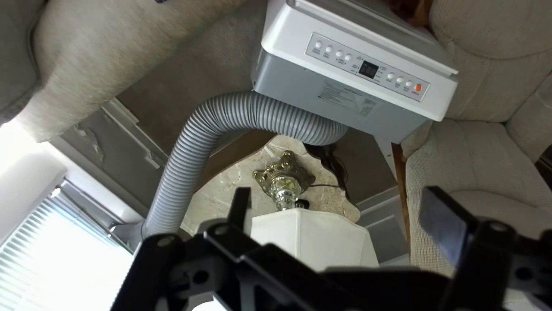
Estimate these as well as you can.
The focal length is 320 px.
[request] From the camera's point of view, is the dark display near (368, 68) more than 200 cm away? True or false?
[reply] False.
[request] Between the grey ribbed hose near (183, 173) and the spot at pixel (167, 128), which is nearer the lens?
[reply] The grey ribbed hose near (183, 173) is closer to the camera.
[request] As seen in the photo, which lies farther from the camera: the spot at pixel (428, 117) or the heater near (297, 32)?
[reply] The spot at pixel (428, 117).
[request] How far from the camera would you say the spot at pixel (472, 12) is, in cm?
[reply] 103 cm.
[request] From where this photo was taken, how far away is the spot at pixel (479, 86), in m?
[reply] About 1.17 m.
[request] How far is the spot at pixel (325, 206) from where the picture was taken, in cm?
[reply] I'd say 130 cm.
